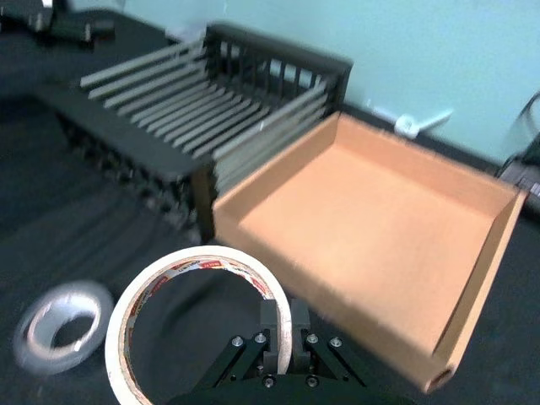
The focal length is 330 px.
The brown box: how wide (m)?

0.203 m

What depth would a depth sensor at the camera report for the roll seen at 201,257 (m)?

0.190 m

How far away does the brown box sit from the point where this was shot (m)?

0.312 m

